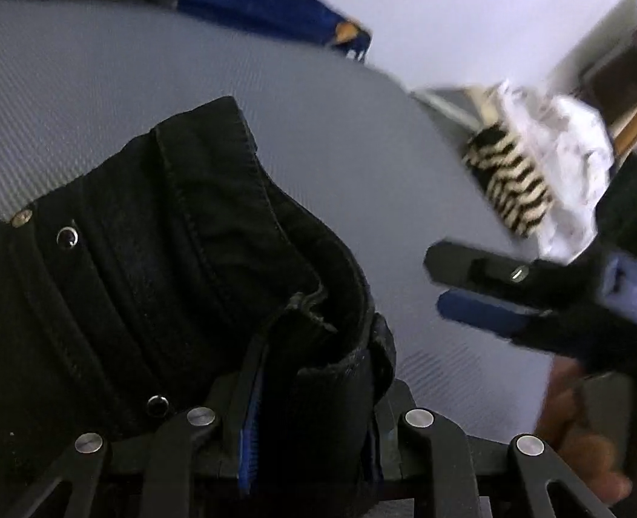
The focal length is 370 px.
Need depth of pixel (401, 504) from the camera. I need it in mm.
Roughly 217 mm from the viewpoint.
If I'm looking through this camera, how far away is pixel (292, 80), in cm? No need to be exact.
I'd say 44 cm.
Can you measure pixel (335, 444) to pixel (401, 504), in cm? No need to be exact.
About 20 cm apart.
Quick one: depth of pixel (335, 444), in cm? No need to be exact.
About 8 cm from the camera.
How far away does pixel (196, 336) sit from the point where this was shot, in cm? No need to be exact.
It's about 13 cm away.
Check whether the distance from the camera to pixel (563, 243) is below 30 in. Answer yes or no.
no
